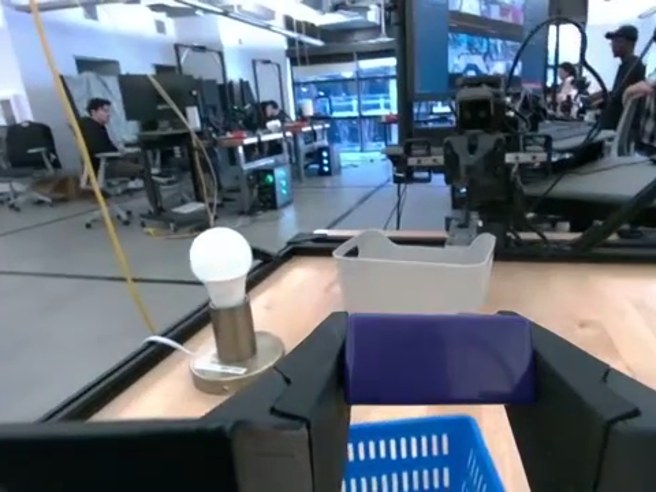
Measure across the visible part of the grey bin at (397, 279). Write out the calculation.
Real size ≈ 18.7 cm
Edge pixels: (337, 270), (489, 273)
Size in the image = √((489 - 337)² + (273 - 270)²) = 152 px
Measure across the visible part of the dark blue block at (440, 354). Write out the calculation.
Real size ≈ 1.7 cm
Edge pixels: (440, 316), (440, 403)
Size in the image = 403 - 316 = 87 px
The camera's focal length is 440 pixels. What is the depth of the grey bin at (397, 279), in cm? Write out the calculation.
Distance from the camera = focal length · real size / size in the image = 440 · 18.7 / 152 = 54.1 cm
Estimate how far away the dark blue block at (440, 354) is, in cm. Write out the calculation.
Distance from the camera = focal length · real size / size in the image = 440 · 1.7 / 87 = 8.6 cm
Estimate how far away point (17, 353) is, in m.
2.165
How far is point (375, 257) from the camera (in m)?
0.660
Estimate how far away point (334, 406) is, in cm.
7.9
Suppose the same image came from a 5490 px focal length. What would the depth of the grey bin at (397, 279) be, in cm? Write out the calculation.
Distance from the camera = focal length · real size / size in the image = 5490 · 18.7 / 152 = 675.4 cm
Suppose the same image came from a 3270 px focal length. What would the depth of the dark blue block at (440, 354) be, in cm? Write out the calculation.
Distance from the camera = focal length · real size / size in the image = 3270 · 1.7 / 87 = 63.9 cm
